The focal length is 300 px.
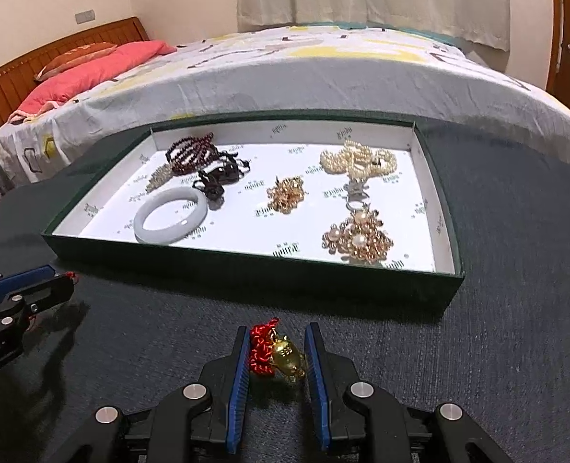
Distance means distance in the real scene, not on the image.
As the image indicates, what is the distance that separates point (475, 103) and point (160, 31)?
2223 mm

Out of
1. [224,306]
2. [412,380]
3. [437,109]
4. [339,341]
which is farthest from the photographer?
[437,109]

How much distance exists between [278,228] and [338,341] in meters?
0.098

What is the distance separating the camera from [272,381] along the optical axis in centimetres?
13.5

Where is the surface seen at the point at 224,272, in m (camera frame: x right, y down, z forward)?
(-0.035, 0.023, 0.168)

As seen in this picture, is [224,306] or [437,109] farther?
[437,109]

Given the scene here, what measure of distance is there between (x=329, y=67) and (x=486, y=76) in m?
0.282

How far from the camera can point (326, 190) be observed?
0.819 ft

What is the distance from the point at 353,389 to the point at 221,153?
0.282 m

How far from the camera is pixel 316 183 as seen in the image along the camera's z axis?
0.260 m

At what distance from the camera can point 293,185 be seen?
250 mm

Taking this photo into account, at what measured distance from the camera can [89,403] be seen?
0.409 ft

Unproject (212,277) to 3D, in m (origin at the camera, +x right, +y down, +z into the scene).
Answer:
(-0.045, 0.028, 0.176)

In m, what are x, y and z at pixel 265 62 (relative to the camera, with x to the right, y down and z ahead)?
(-0.032, -0.300, 0.456)

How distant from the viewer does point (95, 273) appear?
20.5 cm

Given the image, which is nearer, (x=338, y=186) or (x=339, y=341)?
(x=339, y=341)

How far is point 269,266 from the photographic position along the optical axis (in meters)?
0.154

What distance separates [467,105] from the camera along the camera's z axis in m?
0.376

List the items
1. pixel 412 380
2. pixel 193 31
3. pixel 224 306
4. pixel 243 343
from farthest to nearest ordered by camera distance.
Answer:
pixel 193 31, pixel 224 306, pixel 412 380, pixel 243 343

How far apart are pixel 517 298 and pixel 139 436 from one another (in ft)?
0.721

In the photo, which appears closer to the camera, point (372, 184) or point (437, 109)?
point (372, 184)

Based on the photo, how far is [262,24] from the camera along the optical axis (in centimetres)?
151.5

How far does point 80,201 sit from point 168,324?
0.187 meters
